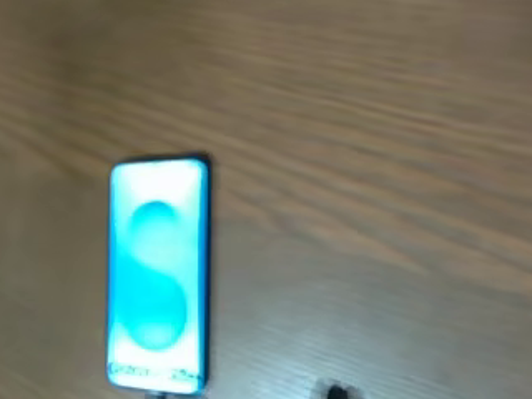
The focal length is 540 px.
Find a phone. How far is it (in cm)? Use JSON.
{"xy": [160, 185], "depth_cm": 36.6}
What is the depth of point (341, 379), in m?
0.327
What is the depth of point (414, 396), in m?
0.311
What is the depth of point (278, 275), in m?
0.344
